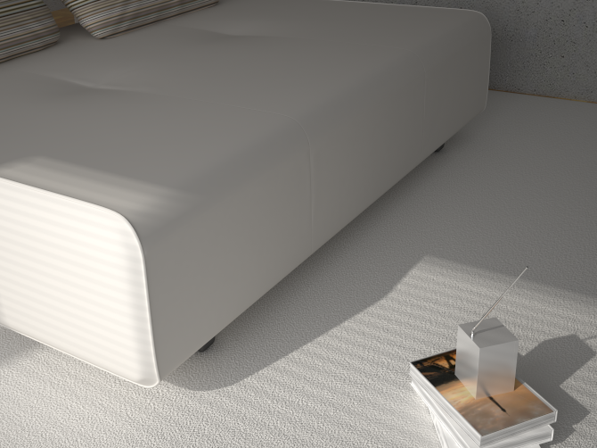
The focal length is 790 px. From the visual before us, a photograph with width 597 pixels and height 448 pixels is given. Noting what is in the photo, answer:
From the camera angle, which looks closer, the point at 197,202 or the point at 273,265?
the point at 197,202

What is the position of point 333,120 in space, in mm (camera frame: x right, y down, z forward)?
(98, -291, 2204)

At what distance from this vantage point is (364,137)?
2.38 m

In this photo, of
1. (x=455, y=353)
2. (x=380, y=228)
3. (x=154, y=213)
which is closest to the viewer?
(x=154, y=213)

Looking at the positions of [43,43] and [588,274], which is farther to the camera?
[43,43]

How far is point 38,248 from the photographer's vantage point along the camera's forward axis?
1735 millimetres

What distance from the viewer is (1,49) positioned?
2.65 metres

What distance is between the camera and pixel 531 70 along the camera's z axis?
3.81m

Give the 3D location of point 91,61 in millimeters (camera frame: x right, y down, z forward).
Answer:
(-724, -568, 2687)

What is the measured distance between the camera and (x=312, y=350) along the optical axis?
6.68ft

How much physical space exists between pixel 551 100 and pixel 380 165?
1601 millimetres

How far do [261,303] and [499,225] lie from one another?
34.9 inches

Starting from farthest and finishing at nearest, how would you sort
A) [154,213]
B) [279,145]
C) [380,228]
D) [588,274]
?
[380,228]
[588,274]
[279,145]
[154,213]

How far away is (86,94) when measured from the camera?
2358 millimetres

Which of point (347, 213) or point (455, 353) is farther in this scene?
point (347, 213)

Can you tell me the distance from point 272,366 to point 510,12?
2.47 metres

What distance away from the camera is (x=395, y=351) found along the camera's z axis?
2.03 m

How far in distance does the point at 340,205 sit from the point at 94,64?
101 centimetres

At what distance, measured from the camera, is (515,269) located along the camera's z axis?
2.38 meters

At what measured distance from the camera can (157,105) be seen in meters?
2.21

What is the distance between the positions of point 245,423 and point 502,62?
2.66 metres

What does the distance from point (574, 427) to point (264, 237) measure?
819 mm

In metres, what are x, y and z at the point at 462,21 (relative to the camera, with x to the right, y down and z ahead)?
(0.63, -0.78, 3.05)
